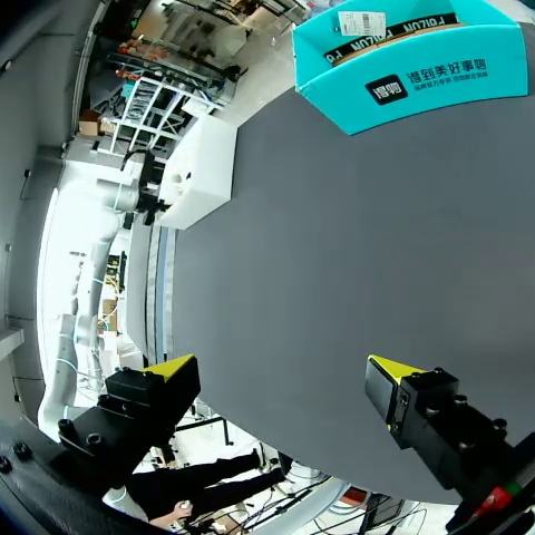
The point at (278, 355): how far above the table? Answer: It's 0.000 m up.
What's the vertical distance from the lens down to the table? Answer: The camera is at 0.350 m.
